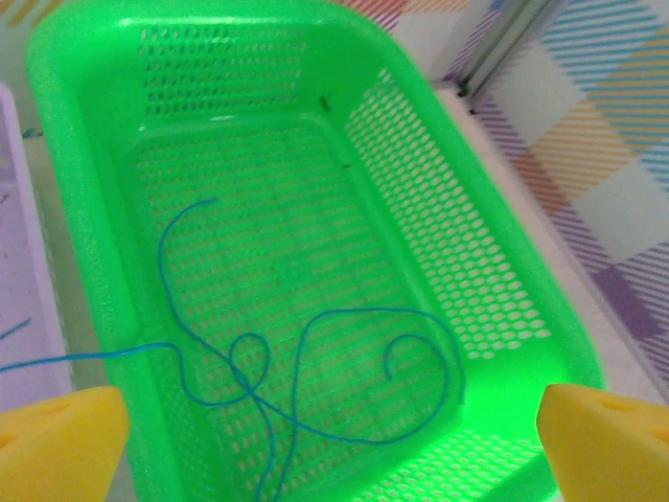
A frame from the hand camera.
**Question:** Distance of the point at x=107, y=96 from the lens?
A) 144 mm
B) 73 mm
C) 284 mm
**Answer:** C)

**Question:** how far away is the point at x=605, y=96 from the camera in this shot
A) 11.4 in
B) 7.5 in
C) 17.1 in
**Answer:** C)

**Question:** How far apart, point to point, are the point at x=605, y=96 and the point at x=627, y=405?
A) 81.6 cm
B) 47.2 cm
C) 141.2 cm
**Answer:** B)

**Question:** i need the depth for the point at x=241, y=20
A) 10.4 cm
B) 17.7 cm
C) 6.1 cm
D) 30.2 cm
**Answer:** D)

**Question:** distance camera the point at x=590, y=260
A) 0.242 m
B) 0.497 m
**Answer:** B)

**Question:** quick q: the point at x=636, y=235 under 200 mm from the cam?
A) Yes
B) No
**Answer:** B)

